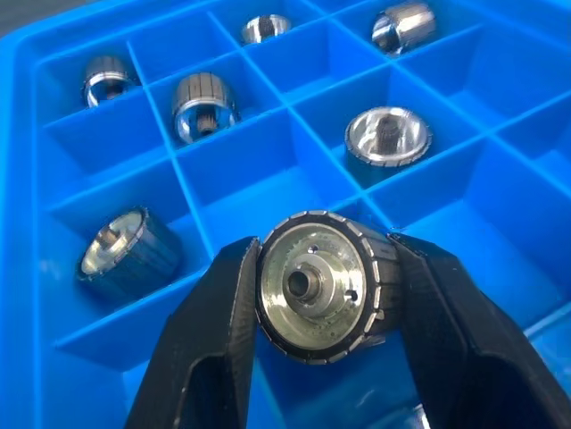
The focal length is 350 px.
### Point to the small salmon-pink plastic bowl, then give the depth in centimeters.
not found

### What is the distance between the camera and the surface at [126, 365]? (Unit: centimeters)
12.2

### Can the camera see the held roller right now? (Y/N)
Y

